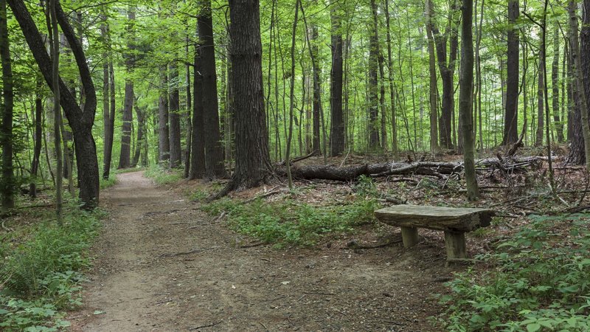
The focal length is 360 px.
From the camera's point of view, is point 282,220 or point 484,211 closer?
point 484,211

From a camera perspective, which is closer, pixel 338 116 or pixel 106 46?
pixel 106 46

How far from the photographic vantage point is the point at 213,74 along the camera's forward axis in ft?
42.9

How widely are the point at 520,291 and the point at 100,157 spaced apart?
36.7 meters

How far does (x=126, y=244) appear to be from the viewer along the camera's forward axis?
666 cm

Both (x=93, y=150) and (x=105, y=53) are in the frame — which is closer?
(x=93, y=150)

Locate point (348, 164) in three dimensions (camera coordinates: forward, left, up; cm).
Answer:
(1202, -176, 6)

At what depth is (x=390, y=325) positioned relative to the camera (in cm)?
321

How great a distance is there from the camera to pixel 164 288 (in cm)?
450

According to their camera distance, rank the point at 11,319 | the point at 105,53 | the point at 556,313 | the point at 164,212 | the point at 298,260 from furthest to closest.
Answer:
the point at 105,53 → the point at 164,212 → the point at 298,260 → the point at 11,319 → the point at 556,313

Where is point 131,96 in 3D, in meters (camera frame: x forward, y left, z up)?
(22.67, 10.16, 4.33)

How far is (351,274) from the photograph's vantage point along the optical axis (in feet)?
14.7

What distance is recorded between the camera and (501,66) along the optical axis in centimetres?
1714

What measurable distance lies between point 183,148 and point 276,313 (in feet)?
84.2

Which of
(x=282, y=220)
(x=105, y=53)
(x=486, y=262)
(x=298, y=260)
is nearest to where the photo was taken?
(x=486, y=262)

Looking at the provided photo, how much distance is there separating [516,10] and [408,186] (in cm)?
876

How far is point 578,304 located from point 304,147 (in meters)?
27.6

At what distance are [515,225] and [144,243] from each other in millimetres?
6044

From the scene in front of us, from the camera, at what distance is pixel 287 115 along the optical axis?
3075 centimetres

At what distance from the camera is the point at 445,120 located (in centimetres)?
1526

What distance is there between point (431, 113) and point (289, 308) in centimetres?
850

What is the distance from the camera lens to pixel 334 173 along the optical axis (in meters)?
9.48

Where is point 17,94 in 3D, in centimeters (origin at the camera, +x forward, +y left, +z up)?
(974, 742, 192)
